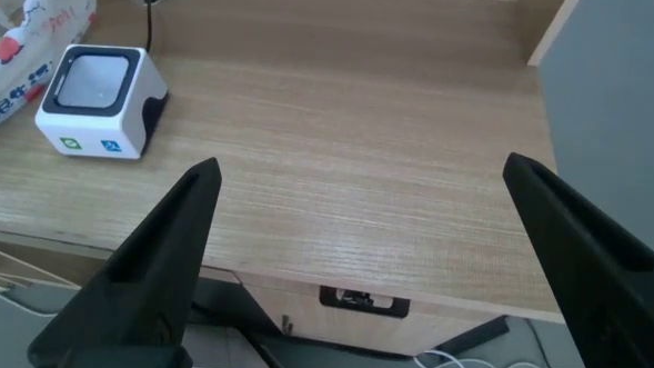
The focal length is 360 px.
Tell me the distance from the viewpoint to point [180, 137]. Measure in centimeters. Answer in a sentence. The estimated depth of point [180, 137] from the camera is 43.5 cm.
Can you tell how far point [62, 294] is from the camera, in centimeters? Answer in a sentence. Point [62, 294] is at a depth of 102.2 cm.
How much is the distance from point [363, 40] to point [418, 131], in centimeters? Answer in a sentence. The distance of point [363, 40] from point [418, 131] is about 17.7 cm.
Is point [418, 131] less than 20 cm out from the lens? No
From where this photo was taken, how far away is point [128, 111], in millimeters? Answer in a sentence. The distance between the lens and point [128, 111] is 384 mm.
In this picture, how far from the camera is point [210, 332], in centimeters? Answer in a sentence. The z-distance from the camera to point [210, 332] is 96.2 cm.
